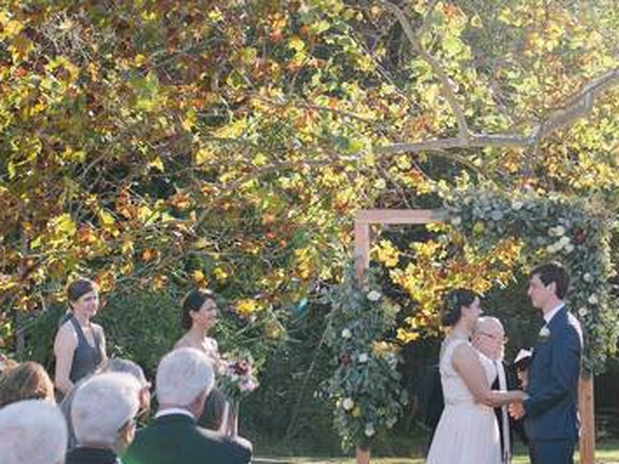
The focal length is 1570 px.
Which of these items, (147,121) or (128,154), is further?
(128,154)

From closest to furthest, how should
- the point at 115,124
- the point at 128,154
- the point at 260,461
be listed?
the point at 115,124 → the point at 128,154 → the point at 260,461

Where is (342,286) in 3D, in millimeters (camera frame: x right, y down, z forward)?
(260, 423, 12167)

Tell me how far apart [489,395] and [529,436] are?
394 millimetres

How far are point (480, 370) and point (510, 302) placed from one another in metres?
12.0

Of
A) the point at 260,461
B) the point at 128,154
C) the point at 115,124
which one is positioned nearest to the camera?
the point at 115,124

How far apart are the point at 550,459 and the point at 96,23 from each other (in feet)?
13.8

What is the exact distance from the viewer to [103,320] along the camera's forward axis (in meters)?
21.4

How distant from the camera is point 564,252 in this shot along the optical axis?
12.2 meters

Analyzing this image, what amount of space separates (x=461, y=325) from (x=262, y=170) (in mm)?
1685

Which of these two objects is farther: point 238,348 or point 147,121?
point 238,348

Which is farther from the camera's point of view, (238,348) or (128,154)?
(238,348)

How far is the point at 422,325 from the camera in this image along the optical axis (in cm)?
1562

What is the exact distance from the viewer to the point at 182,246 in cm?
1204

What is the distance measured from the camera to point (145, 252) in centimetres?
1093

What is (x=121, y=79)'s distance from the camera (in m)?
10.0

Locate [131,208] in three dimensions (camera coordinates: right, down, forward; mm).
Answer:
(-1262, -172, 11428)

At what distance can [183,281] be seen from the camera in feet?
71.4

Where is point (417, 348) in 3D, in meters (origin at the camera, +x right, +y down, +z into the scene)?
(1.63, 1.74, 23.64)

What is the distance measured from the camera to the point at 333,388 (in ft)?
39.7

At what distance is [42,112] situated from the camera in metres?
9.51

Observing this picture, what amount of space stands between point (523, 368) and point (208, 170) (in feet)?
9.42

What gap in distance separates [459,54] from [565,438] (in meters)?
4.01
